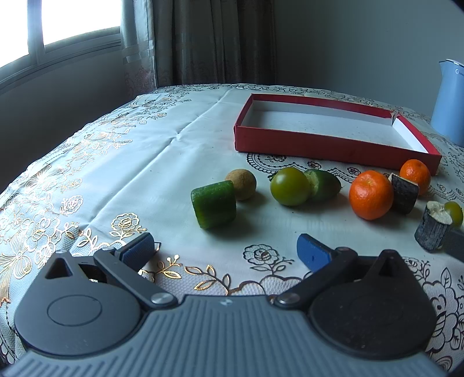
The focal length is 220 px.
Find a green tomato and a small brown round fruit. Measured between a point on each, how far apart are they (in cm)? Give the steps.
Green tomato: at (290, 187), depth ≈ 17.6 cm
Small brown round fruit: at (244, 181), depth ≈ 18.9 cm
Difference in the image plane ≈ 3.9 cm
Depth difference = 18.9 − 17.6 = 1.3 cm
Straight-line distance = √(difference in the image plane² + depth difference²) = √(3.9² + 1.3²) = 4.1 cm
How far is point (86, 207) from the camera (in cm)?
19.4
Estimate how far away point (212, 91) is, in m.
0.547
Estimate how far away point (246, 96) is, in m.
0.496
